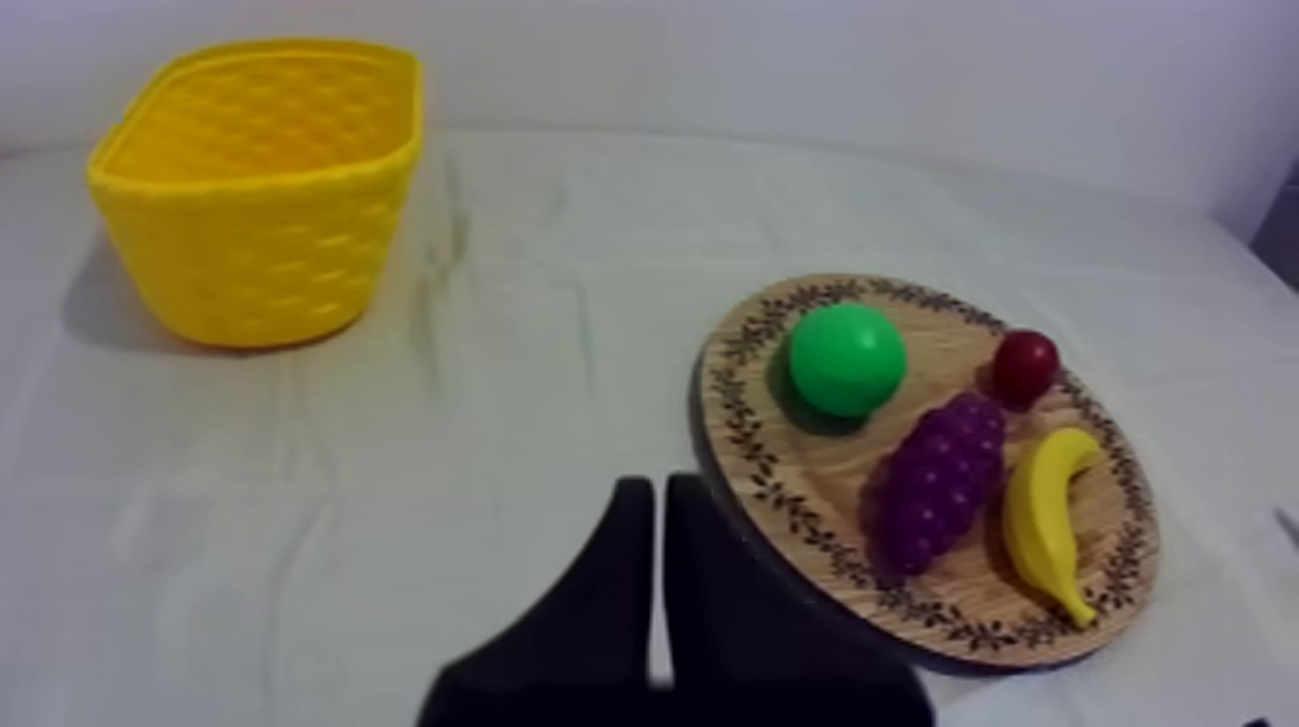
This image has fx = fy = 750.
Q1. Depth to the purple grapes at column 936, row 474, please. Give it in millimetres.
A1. About 348 millimetres from the camera.

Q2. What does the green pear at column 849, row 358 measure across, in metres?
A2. 0.07 metres

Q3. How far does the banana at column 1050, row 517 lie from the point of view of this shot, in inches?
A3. I'd say 14 inches.

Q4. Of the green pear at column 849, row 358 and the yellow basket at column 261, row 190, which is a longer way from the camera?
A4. I'd go with the green pear.

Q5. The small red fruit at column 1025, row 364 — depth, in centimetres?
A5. Approximately 47 centimetres.

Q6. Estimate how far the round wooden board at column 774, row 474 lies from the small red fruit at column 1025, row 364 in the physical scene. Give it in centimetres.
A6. Straight line: 21 centimetres.

